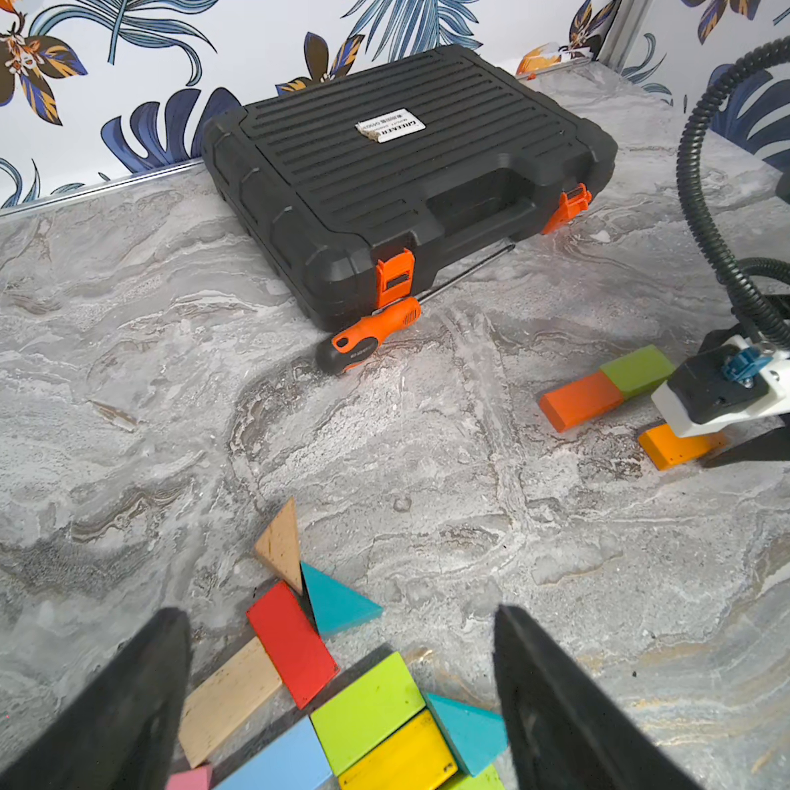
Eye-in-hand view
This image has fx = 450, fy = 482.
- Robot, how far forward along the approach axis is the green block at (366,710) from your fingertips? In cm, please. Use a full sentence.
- To be level with the green block at (366,710), the gripper must still advance 8.5 centimetres.
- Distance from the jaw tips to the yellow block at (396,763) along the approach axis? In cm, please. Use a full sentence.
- Moving straight along its axis, the tool tip reaches the level of the yellow block at (396,763) after 6.6 centimetres.
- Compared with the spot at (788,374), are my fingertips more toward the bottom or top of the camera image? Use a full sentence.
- The fingertips are closer to the bottom edge than the spot at (788,374).
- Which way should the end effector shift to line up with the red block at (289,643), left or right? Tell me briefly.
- The red block at (289,643) lies to the gripper's left.
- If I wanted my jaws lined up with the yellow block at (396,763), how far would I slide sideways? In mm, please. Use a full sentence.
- The left/right displacement of the yellow block at (396,763) relative to the tool tip is 30 millimetres to the right.
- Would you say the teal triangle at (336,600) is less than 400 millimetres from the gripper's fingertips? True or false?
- True.
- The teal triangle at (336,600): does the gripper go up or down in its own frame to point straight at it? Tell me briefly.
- The gripper should go down.
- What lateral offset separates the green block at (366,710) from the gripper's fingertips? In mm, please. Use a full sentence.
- I need to move sideways to line up with the green block at (366,710), and the move is 14 millimetres to the right.
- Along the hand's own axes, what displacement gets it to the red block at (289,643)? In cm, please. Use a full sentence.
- It's 3.2 centimetres to the left, 16.8 centimetres down and 11.2 centimetres forward in the gripper's frame.
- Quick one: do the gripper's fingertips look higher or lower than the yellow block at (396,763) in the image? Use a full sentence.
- The gripper's fingertips are higher in the image.
